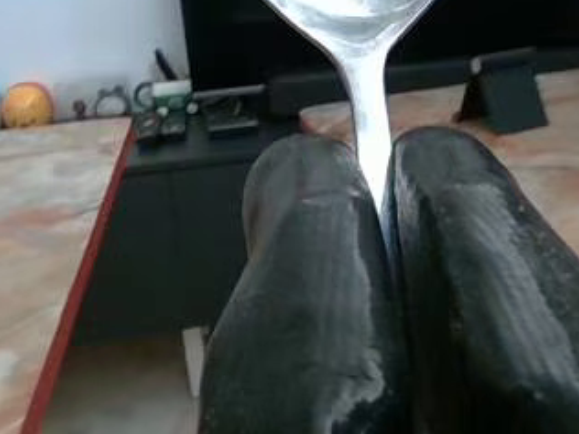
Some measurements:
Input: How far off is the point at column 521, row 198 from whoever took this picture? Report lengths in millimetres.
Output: 75 millimetres.
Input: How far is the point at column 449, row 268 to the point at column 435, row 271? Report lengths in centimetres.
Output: Close to 0.2 centimetres.
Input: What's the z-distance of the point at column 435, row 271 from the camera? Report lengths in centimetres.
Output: Roughly 6.7 centimetres from the viewpoint.
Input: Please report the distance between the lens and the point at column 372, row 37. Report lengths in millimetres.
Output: Estimated at 108 millimetres.
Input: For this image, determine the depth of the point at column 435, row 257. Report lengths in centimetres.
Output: That's 6.7 centimetres.
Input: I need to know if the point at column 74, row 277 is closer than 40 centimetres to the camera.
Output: no
